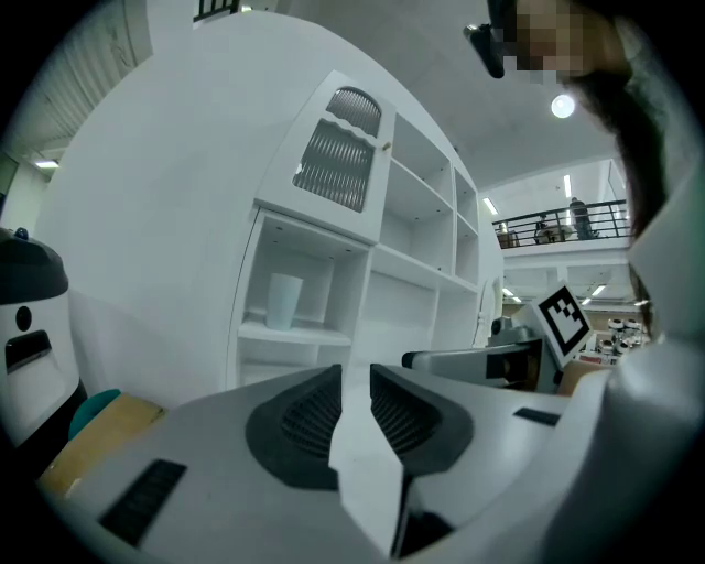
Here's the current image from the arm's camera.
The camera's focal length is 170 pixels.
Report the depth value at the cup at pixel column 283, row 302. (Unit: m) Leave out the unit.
0.335

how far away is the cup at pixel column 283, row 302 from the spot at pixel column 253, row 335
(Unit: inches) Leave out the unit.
3.5

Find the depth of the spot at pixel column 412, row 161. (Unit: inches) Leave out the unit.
28.8

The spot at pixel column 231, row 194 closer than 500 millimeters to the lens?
Yes.

